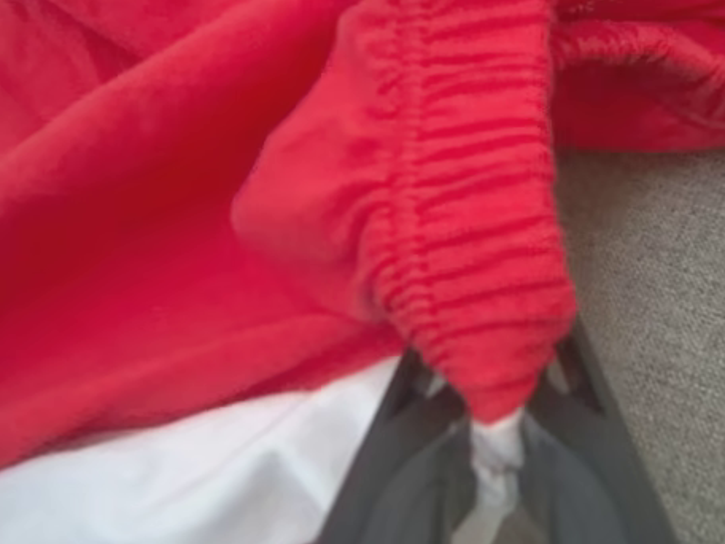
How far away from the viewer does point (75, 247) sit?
Estimated at 15.0cm.
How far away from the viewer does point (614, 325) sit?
Estimated at 13.4cm.
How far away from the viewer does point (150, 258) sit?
Estimated at 15.1cm.
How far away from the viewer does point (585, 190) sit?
Estimated at 15.1cm.
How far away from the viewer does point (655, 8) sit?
Estimated at 15.1cm.
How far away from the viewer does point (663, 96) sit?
Estimated at 13.8cm.
